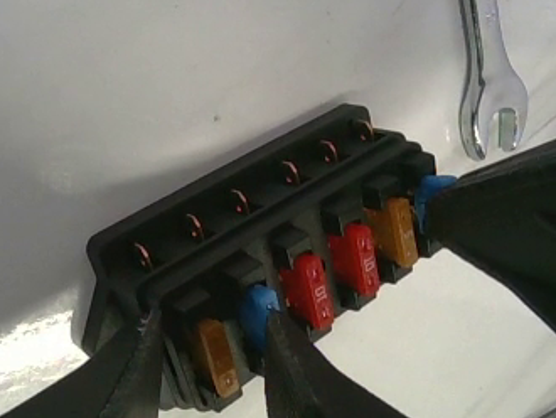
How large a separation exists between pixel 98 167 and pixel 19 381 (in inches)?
2.19

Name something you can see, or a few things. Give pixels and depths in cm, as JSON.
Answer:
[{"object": "fuse box", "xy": [255, 228], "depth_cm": 16.2}]

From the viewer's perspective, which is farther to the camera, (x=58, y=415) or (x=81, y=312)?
(x=81, y=312)

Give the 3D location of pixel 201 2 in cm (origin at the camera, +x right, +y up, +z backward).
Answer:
(-2.0, 5.2, -16.8)

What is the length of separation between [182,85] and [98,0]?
0.098ft

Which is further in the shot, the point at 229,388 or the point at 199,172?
the point at 199,172

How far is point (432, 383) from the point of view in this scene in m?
0.27

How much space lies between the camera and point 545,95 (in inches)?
10.97

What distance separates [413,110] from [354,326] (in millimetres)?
76

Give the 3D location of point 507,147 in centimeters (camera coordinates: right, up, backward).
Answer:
(8.7, 2.3, -26.3)

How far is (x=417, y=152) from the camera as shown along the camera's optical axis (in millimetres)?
191

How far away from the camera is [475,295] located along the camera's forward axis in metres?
0.28

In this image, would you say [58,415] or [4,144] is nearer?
[58,415]

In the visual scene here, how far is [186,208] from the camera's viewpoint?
166 millimetres

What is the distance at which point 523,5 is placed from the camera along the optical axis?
25.7 cm

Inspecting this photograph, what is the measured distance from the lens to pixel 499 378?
30.2 cm

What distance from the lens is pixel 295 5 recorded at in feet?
0.61

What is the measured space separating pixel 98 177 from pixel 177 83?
1.25 inches
